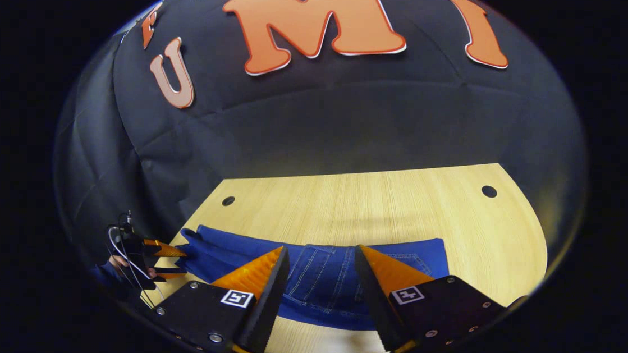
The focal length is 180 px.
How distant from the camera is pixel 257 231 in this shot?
479 mm

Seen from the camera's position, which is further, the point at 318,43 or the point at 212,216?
the point at 212,216

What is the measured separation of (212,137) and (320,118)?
41.0 cm

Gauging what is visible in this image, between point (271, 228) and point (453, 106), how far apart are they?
0.609 metres

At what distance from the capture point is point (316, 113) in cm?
42.9

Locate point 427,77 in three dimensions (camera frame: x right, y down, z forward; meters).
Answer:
(0.251, -0.245, 0.281)

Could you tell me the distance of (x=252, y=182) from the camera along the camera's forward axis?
717 mm

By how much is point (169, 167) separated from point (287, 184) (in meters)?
0.715

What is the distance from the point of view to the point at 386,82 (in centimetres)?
32.3

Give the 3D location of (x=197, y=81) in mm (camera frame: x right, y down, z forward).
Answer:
(-368, -335, 403)

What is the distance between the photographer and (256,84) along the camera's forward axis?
0.391 metres

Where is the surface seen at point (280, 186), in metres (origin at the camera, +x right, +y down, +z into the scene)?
(-0.121, 0.042, 0.653)

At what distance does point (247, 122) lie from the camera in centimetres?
49.5

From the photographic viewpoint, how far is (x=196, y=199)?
89.0 cm

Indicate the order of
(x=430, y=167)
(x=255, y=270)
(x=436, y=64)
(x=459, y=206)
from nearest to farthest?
(x=255, y=270) → (x=436, y=64) → (x=459, y=206) → (x=430, y=167)

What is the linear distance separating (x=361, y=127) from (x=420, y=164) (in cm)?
23.5

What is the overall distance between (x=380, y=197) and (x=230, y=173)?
59.7 centimetres

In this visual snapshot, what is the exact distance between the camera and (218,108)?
472mm

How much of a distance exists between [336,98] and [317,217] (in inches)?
13.78

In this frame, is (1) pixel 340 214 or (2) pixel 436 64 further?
(1) pixel 340 214

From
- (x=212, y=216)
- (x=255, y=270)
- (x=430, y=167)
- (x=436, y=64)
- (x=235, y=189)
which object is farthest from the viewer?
(x=235, y=189)

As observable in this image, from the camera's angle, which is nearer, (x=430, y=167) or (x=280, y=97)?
(x=280, y=97)

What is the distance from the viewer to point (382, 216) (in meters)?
0.423
